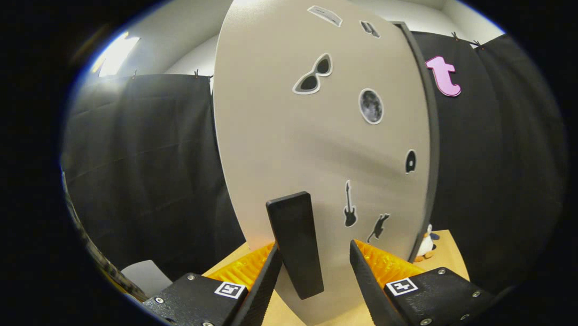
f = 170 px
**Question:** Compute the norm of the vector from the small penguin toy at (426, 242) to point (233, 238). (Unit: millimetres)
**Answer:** approximately 1244mm

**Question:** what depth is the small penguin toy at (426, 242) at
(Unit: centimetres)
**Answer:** approximately 47.5cm

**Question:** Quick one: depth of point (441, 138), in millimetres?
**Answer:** approximately 585mm

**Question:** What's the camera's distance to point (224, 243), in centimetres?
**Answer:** approximately 113.8cm

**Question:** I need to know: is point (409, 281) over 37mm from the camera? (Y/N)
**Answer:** Y

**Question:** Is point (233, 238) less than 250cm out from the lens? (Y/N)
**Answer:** Y

